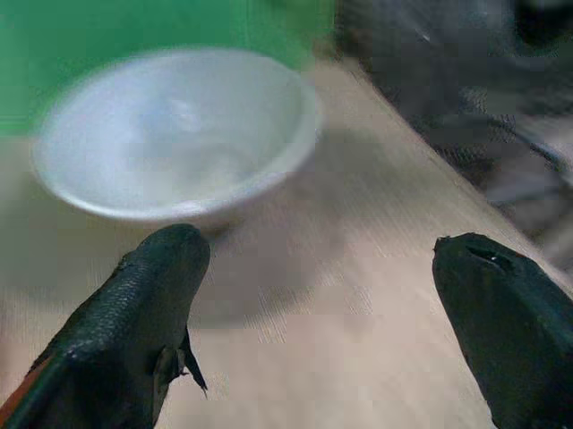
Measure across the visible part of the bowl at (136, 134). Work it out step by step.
Physical span ≈ 15.5 cm
Edges: (39, 131), (314, 142)
Span in the image = √((314 - 39)² + (142 - 131)²) = 275 px
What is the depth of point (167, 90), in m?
0.262
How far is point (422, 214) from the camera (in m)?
0.233
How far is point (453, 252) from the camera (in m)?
0.088
